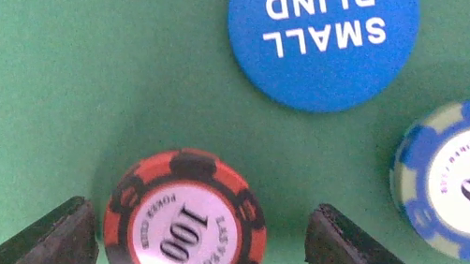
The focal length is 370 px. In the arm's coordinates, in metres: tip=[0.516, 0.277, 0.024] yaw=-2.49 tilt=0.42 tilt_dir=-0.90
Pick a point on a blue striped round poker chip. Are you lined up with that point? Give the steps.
Blue striped round poker chip: pixel (446, 167)
Spot straight below the gripper: (204, 221)
Offset right in the picture: about 0.059 m
Offset up in the picture: about 0.016 m
Picture right, in the arm's axes = (cos(yaw), sin(yaw)) = (cos(-2.49), sin(-2.49)) = (-0.795, -0.606)
Picture up, in the arm's axes = (-sin(yaw), cos(yaw)) = (0.606, -0.795)
Move = offset right * picture right + offset up * picture up = 0.059 * (-0.795, -0.606) + 0.016 * (0.606, -0.795) = (-0.037, -0.048) m
New position = tip + move = (0.516, 0.277) + (-0.037, -0.048) = (0.479, 0.229) m
Distance to move = sqrt((-0.037)^2 + (-0.048)^2) = 0.061 m
Lined up (within 0.02 m)? 0.061 >= 0.02, so no
